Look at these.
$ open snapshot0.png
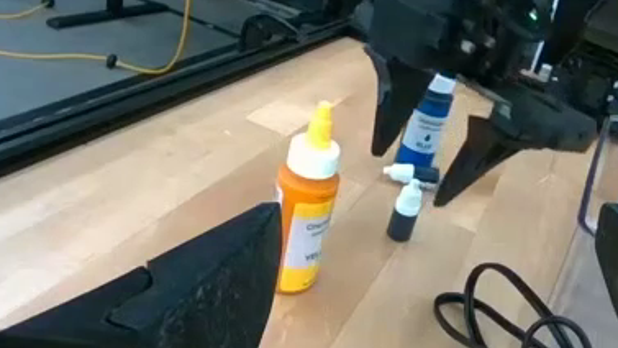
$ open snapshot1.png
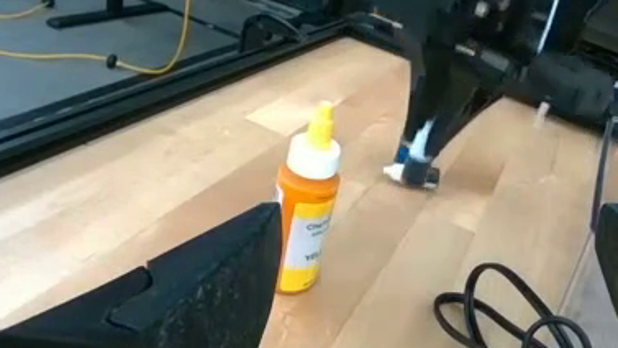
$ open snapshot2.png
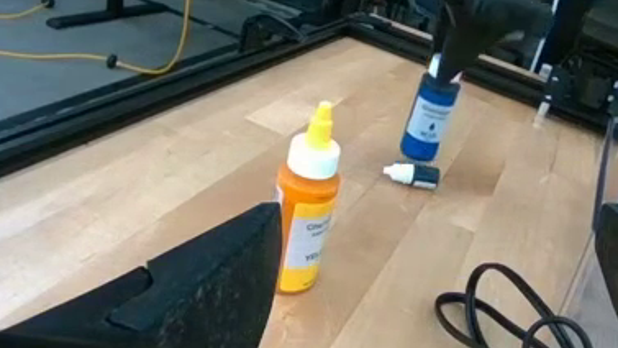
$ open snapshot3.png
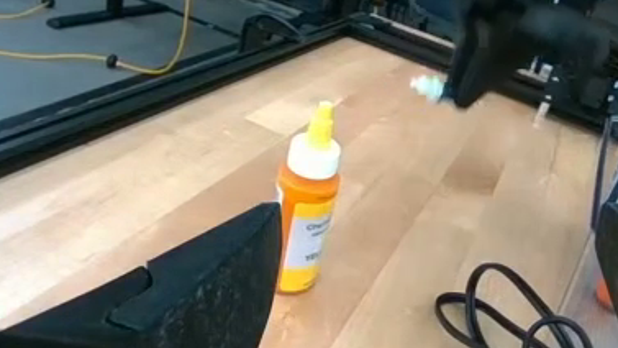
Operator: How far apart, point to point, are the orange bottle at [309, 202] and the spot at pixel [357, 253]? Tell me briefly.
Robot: 9.9 centimetres or so.
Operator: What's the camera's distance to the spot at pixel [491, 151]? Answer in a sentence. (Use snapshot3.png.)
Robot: It's roughly 56.9 centimetres from the lens.
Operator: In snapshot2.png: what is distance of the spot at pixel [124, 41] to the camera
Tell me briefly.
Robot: Somewhere near 271.5 centimetres.
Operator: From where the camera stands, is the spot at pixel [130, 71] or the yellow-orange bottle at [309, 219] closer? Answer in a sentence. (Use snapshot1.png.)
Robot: The yellow-orange bottle at [309, 219] is closest.
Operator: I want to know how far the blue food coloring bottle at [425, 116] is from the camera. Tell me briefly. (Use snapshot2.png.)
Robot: Close to 45.6 centimetres.
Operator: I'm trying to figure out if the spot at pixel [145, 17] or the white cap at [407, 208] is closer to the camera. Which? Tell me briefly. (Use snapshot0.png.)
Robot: The white cap at [407, 208], by the look of it.
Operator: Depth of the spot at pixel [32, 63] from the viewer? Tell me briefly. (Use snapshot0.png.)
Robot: Somewhere near 231.8 centimetres.
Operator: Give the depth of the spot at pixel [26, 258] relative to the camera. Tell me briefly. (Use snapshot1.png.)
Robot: Depth: 32.1 centimetres.
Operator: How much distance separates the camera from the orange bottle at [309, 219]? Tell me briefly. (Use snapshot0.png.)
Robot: Estimated at 30.5 centimetres.
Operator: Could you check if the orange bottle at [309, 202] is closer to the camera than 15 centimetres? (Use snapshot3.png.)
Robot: Nope.
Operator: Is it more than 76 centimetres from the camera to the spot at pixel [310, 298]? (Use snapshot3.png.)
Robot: Nope.
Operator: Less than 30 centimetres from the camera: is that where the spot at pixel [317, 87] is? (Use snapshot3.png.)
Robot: Nope.
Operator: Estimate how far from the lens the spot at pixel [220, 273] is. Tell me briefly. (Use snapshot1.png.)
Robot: Somewhere near 8.5 centimetres.
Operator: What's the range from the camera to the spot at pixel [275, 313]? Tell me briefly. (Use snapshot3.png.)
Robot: Roughly 32.1 centimetres from the viewpoint.
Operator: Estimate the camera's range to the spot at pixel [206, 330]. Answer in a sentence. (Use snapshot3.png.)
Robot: The spot at pixel [206, 330] sits about 8.2 centimetres away.
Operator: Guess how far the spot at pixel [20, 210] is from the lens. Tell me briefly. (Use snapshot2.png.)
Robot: About 35.3 centimetres from the camera.
